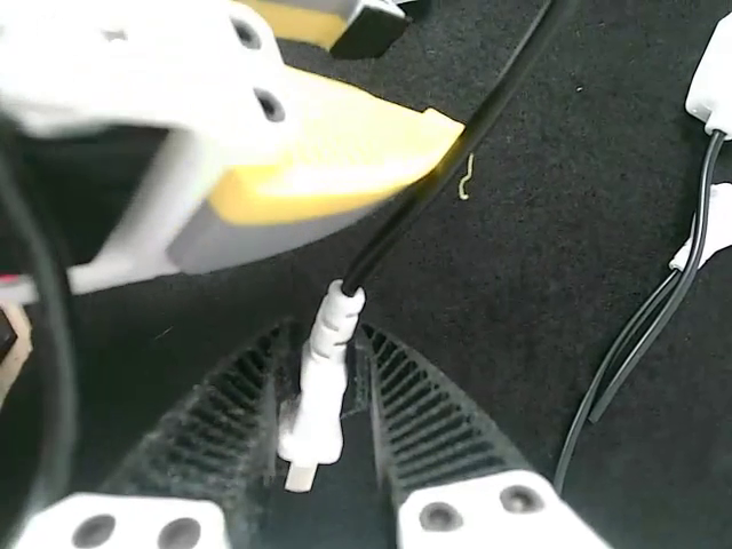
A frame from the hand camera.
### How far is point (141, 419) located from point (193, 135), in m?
About 0.149 m.

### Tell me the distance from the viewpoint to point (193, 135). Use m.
Roughly 0.062 m from the viewpoint.

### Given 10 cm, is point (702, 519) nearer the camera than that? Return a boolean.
false

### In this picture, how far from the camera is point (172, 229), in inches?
I'd estimate 2.8 in.

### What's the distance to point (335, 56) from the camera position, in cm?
11.7 cm from the camera.

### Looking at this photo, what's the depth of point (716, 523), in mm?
The depth is 202 mm.

